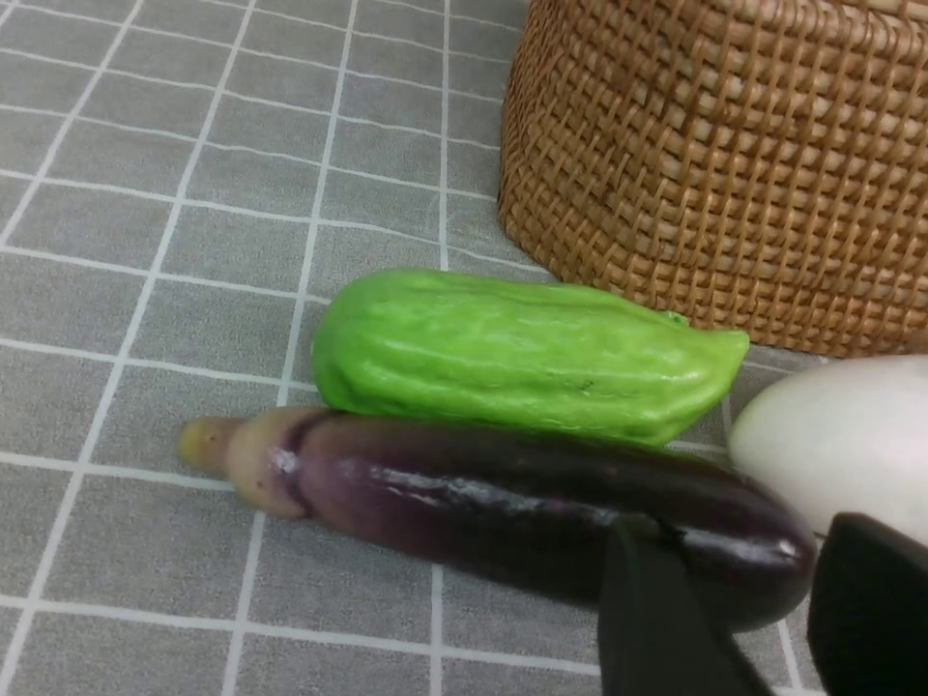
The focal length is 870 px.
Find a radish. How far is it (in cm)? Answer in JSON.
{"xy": [884, 446], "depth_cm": 24.3}
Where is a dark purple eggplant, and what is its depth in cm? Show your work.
Position in the image: (477, 504)
Edge pixels: (484, 577), (509, 431)
Apparent size = √((509 - 484)² + (577 - 431)²) = 148 px
Real size ≈ 3.6 cm
Depth = focal length · real size / apparent size = 870 · 3.6 / 148 = 21.2 cm
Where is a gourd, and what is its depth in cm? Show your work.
Position in the image: (516, 352)
Edge pixels: (315, 332), (734, 379)
Apparent size = √((734 - 315)² + (379 - 332)²) = 422 px
Real size ≈ 12.1 cm
Depth = focal length · real size / apparent size = 870 · 12.1 / 422 = 24.9 cm
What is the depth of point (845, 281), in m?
0.310
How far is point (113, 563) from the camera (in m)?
0.223
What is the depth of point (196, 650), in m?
0.211
